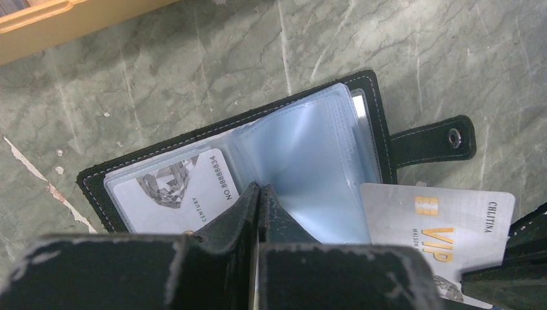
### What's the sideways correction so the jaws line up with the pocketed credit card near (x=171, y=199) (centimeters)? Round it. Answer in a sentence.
To be in line with the pocketed credit card near (x=171, y=199), the fingertips should slide 4 cm to the left.

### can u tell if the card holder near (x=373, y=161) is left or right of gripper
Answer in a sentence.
In this image, the card holder near (x=373, y=161) sits on the gripper's right.

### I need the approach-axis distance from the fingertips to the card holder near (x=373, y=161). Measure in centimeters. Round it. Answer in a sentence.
Along the gripper's pointing direction, the card holder near (x=373, y=161) lies ahead of the fingertips by 2 cm.

